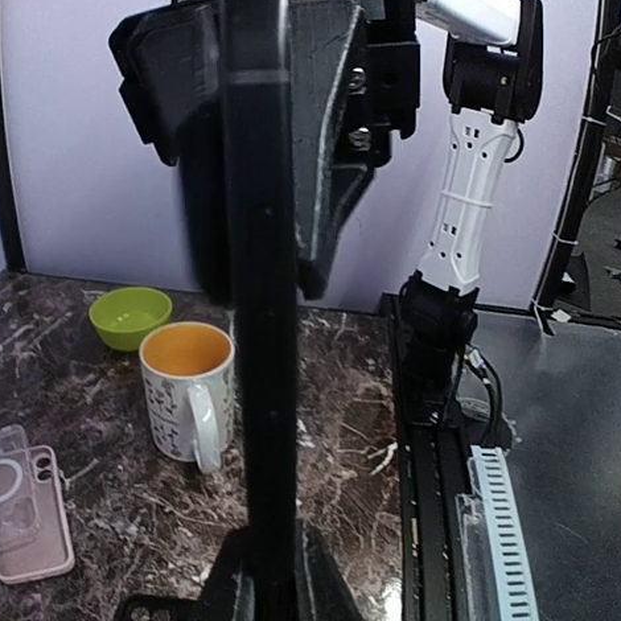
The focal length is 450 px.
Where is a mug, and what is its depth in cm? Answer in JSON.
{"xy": [188, 356], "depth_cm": 44.7}
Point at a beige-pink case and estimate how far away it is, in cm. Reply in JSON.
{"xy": [46, 555], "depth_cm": 32.6}
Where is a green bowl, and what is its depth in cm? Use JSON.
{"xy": [126, 313], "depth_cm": 62.7}
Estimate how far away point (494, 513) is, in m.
0.383
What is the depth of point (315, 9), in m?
0.104
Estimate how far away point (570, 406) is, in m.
0.514
